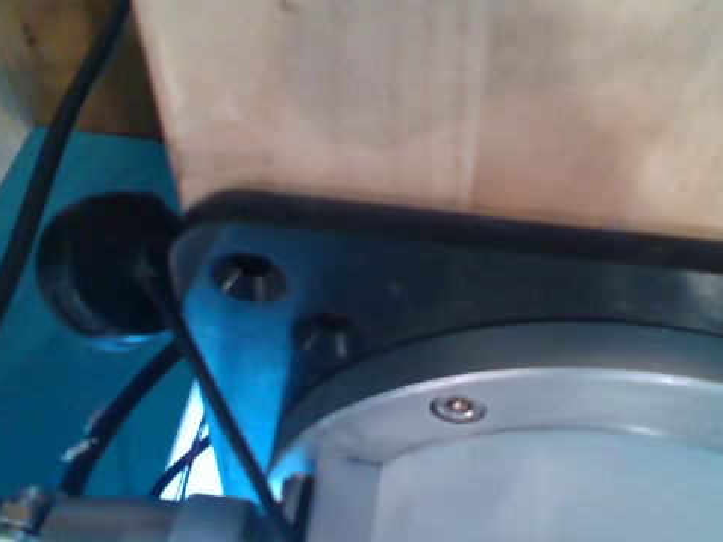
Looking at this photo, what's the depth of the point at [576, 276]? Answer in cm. Roughly 11.9 cm.
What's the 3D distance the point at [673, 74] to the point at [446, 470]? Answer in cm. ~6.5 cm
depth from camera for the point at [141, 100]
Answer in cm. About 100.0 cm from the camera.
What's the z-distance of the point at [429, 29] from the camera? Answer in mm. Approximately 101 mm.
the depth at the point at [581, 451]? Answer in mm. That's 129 mm.
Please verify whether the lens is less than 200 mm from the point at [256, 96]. Yes
